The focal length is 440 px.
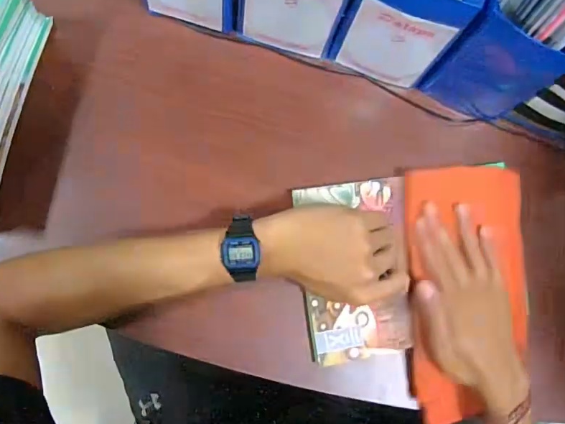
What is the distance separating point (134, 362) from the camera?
0.586 m

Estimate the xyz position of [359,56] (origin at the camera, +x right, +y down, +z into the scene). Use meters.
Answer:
(0.082, -0.161, 0.439)

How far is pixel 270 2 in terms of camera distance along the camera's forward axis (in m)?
0.382

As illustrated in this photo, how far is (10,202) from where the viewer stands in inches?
16.07

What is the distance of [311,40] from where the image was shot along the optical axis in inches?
17.04

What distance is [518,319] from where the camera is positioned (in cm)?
42.4

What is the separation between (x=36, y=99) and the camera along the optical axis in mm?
422

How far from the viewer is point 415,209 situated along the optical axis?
43.6 centimetres

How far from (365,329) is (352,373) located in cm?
4.7

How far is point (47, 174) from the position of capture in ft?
1.361

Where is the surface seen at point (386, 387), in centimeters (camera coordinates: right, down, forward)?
(10.7, 18.1, 42.3)

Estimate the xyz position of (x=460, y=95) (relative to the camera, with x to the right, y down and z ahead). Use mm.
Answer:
(201, -128, 458)

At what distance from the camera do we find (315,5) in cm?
37.3
